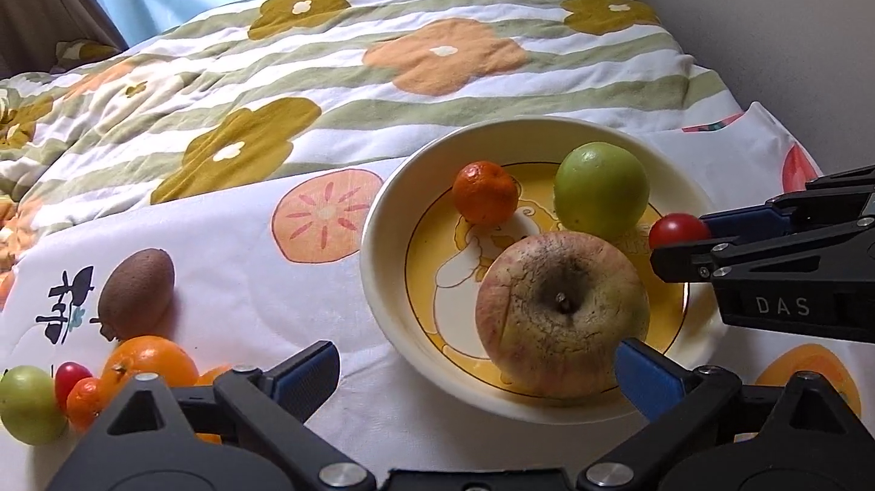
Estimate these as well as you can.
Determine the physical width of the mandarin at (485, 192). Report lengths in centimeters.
4

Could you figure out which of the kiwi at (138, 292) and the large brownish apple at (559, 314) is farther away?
kiwi

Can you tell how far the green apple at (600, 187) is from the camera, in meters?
0.23

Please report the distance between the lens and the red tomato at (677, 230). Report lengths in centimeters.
20

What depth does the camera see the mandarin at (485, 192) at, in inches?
10

